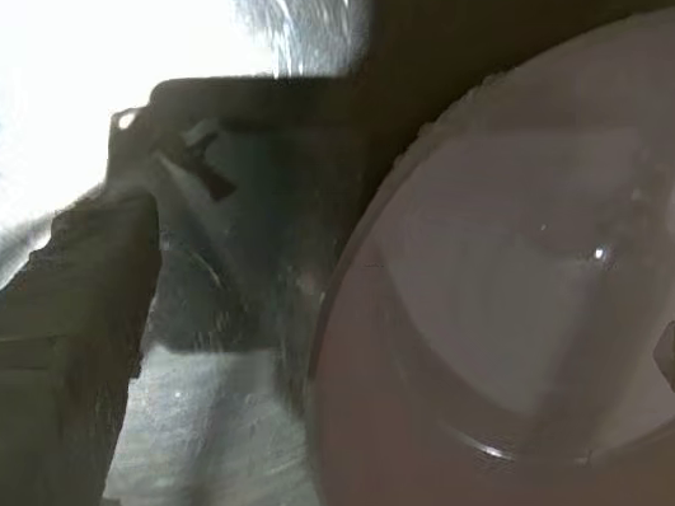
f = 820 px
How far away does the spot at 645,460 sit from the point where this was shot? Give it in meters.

0.174 meters from the camera.

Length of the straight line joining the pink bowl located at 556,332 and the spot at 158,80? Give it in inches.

It comes to 3.7 inches.

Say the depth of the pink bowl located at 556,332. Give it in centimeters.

It's about 16.9 centimeters away.

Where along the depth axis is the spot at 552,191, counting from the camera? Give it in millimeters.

Around 160 millimeters.

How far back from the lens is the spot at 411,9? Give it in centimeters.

I'd say 15.0 centimeters.

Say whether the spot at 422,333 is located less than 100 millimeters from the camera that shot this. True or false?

False.

